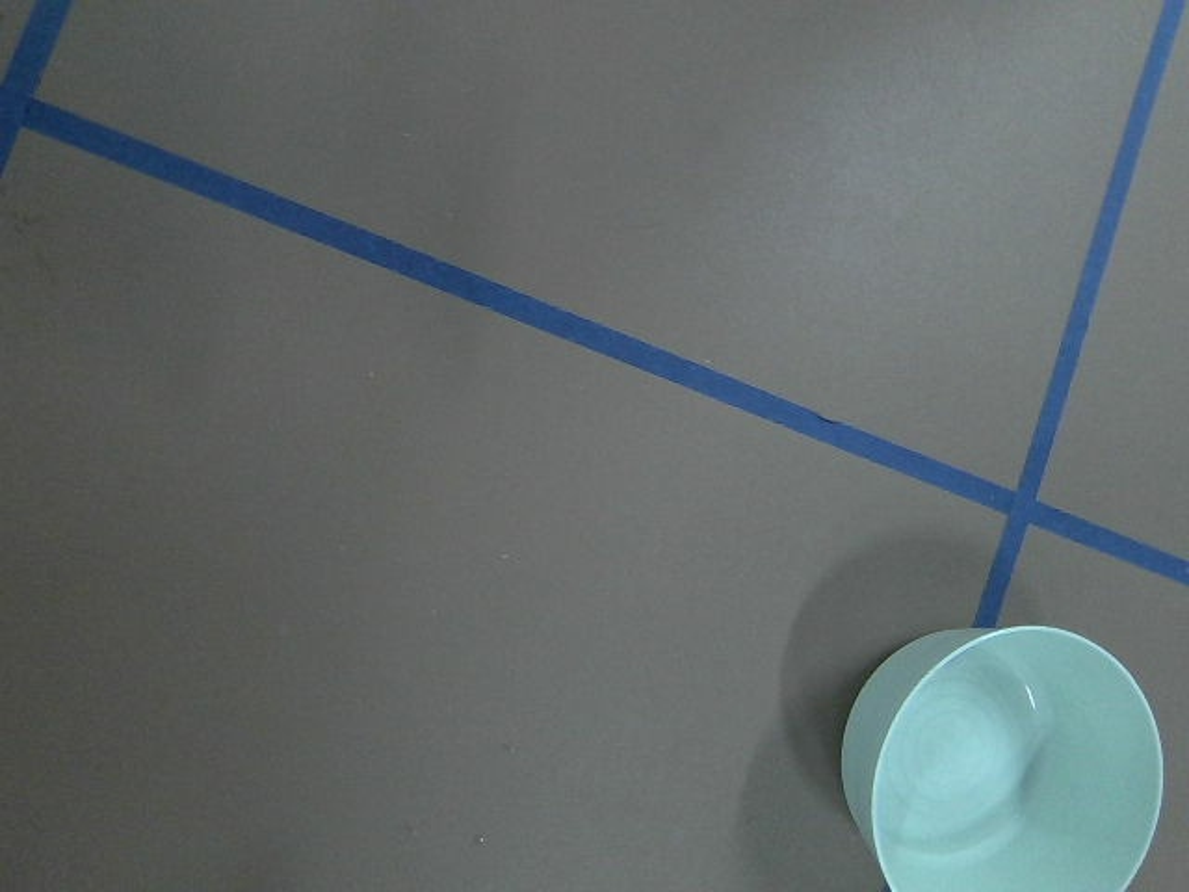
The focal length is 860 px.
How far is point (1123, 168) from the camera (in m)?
0.359
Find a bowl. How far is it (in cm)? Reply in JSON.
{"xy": [1006, 762], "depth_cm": 34.7}
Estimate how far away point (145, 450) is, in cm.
29.0
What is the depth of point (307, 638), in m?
0.301
